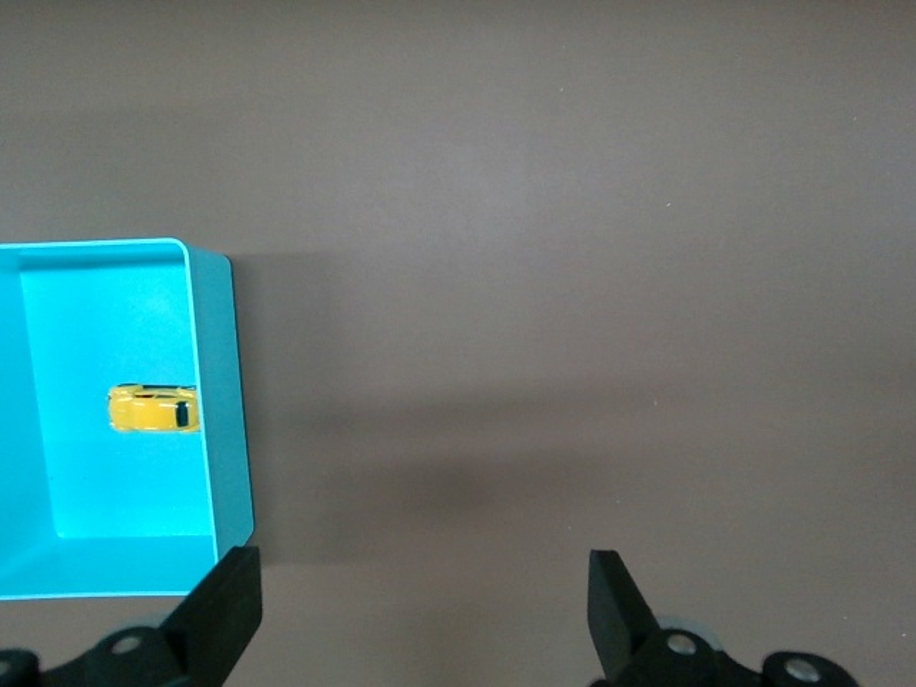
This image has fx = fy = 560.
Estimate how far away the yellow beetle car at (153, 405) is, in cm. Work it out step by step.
Physical size ≈ 4.8 cm
Edge pixels: (153, 385), (153, 431)
Size in the image = 431 − 385 = 46 px
Distance from the camera = focal length × physical size / size in the image = 560 × 4.8 / 46 = 58.4 cm
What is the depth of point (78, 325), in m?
0.581
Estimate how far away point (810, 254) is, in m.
0.546
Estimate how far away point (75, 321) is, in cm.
58.0
